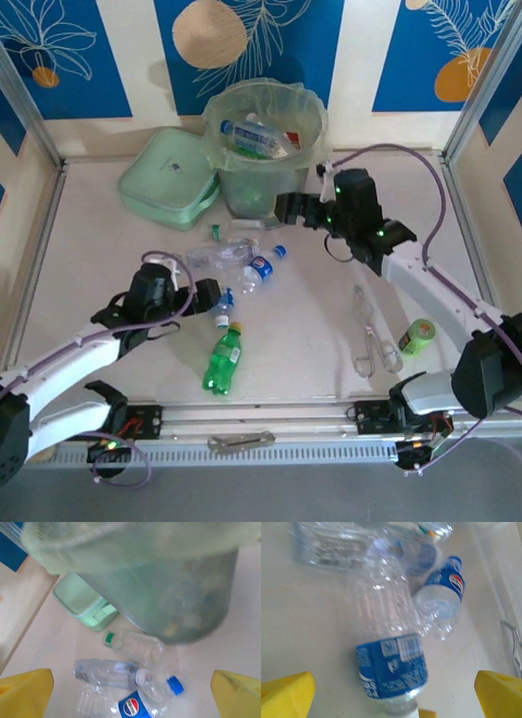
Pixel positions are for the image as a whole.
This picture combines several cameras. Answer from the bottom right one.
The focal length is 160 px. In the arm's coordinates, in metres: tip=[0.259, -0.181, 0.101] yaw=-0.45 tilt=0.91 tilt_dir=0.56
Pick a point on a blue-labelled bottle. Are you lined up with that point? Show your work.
Blue-labelled bottle: pixel (391, 665)
Spot straight below the gripper: (359, 675)
Gap right in the picture ≈ 0.016 m
Gap up in the picture ≈ 0.008 m
Picture right, in the arm's axes = (cos(yaw), sin(yaw)) = (cos(-0.45), sin(-0.45)) = (0.900, -0.435)
Picture up, in the arm's axes = (-sin(yaw), cos(yaw)) = (0.435, 0.900)
Move = gap right * picture right + gap up * picture up = 0.016 * (0.900, -0.435) + 0.008 * (0.435, 0.900) = (0.018, 0.000) m
Goal = tip + move = (0.259, -0.181) + (0.018, 0.000) = (0.277, -0.181) m
Length of the move = sqrt(0.018^2 + 0.000^2) = 0.018 m
Lined up (within 0.02 m)? 0.018 < 0.02, so yes
